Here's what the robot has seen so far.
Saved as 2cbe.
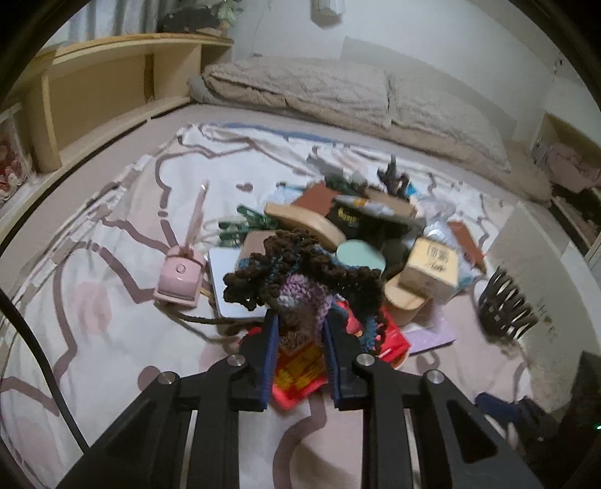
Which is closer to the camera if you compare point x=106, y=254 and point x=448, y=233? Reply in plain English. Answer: Of point x=106, y=254 and point x=448, y=233, nearest the camera position is point x=106, y=254.
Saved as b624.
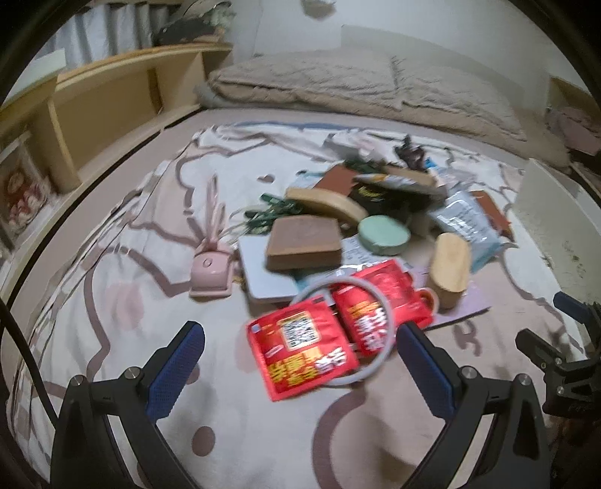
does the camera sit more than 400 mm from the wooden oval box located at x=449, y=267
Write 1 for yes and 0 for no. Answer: 0
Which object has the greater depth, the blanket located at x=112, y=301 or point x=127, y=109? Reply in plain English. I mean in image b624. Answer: Of the blanket located at x=112, y=301 and point x=127, y=109, the one sitting further away is point x=127, y=109.
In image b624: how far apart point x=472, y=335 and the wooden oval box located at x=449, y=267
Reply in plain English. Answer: Measured point to point, point x=472, y=335 and the wooden oval box located at x=449, y=267 are 66 mm apart.
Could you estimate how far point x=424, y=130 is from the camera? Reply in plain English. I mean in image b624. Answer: Point x=424, y=130 sits 620 mm from the camera.
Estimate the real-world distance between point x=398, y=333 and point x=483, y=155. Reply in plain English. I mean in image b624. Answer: The vector from point x=398, y=333 to point x=483, y=155 has a length of 583 mm.
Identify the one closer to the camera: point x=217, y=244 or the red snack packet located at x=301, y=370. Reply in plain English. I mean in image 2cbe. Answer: Of point x=217, y=244 and the red snack packet located at x=301, y=370, nearest the camera position is the red snack packet located at x=301, y=370.
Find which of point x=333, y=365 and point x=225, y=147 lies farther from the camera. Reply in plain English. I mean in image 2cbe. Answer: In terms of distance to the camera, between point x=333, y=365 and point x=225, y=147 the larger belongs to point x=225, y=147.
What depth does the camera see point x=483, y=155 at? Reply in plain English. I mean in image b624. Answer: The scene depth at point x=483, y=155 is 395 mm.
